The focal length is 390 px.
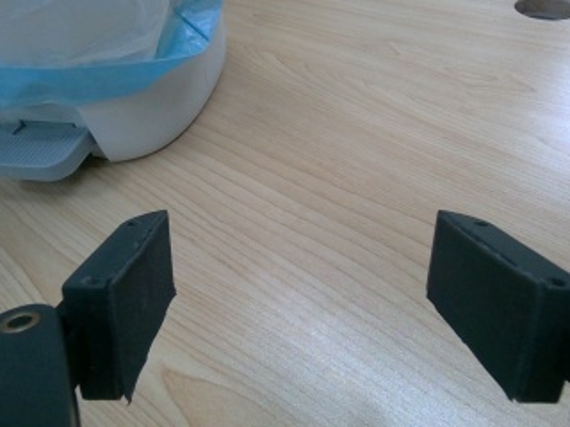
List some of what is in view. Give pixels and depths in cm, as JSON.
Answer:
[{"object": "pedal", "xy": [27, 150], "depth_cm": 22.2}]

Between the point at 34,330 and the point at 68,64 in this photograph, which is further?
the point at 68,64

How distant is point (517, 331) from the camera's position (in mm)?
74

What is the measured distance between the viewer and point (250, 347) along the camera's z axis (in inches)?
6.55

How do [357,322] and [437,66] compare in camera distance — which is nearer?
[357,322]

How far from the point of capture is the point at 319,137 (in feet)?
0.824

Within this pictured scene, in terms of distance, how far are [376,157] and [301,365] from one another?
0.132 meters

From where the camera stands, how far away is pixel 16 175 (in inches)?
8.67

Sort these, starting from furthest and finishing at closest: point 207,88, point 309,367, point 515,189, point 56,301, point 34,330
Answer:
point 207,88 > point 515,189 > point 56,301 > point 309,367 > point 34,330

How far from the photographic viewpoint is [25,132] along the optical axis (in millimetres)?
235

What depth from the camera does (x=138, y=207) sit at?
0.224m

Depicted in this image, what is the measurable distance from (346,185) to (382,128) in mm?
56

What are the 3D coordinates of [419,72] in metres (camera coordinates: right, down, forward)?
(0.100, -0.105, 0.292)

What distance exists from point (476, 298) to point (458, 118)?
200 millimetres

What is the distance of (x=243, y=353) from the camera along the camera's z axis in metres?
0.165

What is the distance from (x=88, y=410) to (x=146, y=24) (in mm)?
176

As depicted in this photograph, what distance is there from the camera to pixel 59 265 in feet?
0.651

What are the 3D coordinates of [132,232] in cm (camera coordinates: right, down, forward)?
(-3.5, 0.4, 8.6)
